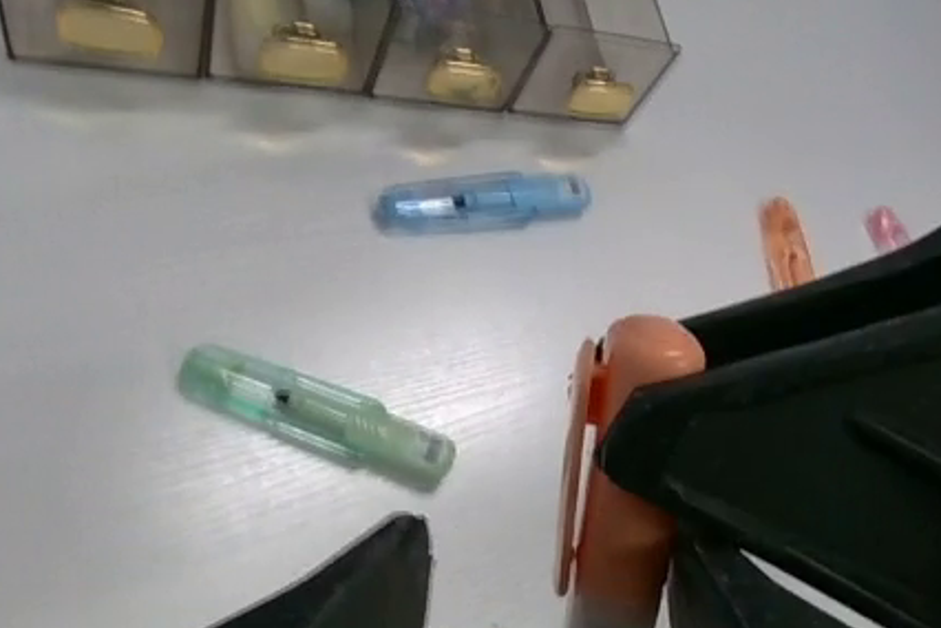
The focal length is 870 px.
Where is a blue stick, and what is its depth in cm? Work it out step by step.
Pixel: (482, 200)
Opposite edges: (478, 176), (484, 229)
Span in the image = √((484 - 478)² + (229 - 176)²) = 53 px
Actual span ≈ 2.8 cm
Distance = focal length × actual span / span in the image = 870 × 2.8 / 53 = 46.0 cm
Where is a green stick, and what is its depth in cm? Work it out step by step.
Pixel: (314, 412)
Opposite edges: (181, 364), (451, 468)
Span in the image = √((451 - 181)² + (468 - 364)²) = 289 px
Actual span ≈ 12.0 cm
Distance = focal length × actual span / span in the image = 870 × 12.0 / 289 = 36.1 cm
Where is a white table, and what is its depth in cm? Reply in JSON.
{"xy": [65, 445], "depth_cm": 32.6}
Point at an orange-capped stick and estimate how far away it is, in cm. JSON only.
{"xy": [615, 534], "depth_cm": 13.5}
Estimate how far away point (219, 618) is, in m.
0.329
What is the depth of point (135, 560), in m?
0.323
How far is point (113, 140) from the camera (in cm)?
37.6
